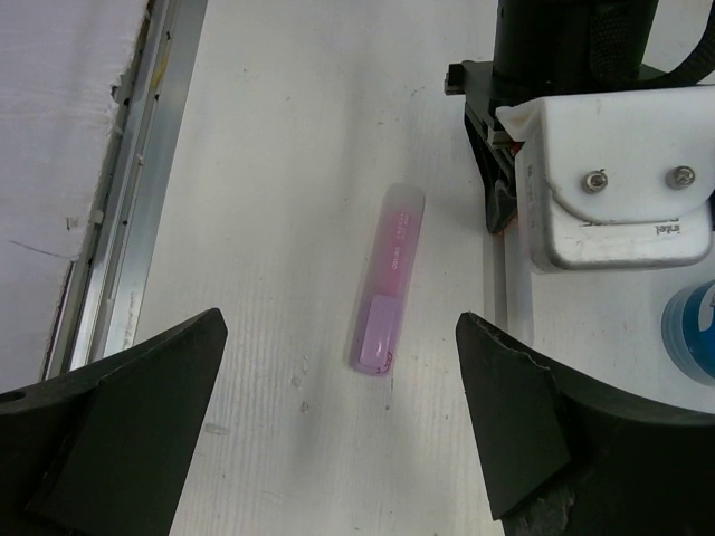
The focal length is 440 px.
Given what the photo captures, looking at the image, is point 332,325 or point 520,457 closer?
point 520,457

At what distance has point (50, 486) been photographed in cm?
6.8

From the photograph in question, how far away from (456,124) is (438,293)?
11.8cm

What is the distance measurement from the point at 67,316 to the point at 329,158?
0.621ft

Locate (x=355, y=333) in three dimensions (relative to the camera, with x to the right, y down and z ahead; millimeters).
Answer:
(-1, 35, 264)

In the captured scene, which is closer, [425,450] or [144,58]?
[425,450]

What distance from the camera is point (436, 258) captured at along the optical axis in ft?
0.906

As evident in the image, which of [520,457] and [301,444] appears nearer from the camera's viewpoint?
[520,457]

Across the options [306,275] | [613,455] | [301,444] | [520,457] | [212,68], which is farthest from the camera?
[212,68]

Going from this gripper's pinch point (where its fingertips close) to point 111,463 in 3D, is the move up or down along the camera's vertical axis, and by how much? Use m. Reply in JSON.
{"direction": "down", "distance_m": 0.020}

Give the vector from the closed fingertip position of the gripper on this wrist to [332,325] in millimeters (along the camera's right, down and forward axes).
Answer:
(-9, 14, 115)

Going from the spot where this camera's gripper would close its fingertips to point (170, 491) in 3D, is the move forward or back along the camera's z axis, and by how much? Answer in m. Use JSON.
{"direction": "back", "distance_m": 0.037}

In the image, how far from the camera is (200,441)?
24.8 centimetres

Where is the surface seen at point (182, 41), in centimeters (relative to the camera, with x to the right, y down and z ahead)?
(-12.5, -16.6, 30.9)

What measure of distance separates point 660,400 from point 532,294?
0.320 feet

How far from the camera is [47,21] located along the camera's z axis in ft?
1.007

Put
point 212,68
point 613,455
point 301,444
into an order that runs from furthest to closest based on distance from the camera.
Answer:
point 212,68 > point 301,444 > point 613,455

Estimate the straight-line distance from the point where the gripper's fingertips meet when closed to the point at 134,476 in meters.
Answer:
0.075

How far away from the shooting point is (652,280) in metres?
0.276

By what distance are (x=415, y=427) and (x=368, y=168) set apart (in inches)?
6.48

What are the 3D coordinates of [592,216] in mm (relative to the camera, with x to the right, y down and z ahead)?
(58, -14, 107)

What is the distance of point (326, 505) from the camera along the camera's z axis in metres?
0.242

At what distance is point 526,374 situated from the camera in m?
0.093

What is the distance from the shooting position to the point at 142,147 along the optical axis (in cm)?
28.9

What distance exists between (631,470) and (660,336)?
10.22 inches

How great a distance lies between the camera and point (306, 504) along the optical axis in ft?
0.794

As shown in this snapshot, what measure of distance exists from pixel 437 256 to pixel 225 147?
15.7 centimetres
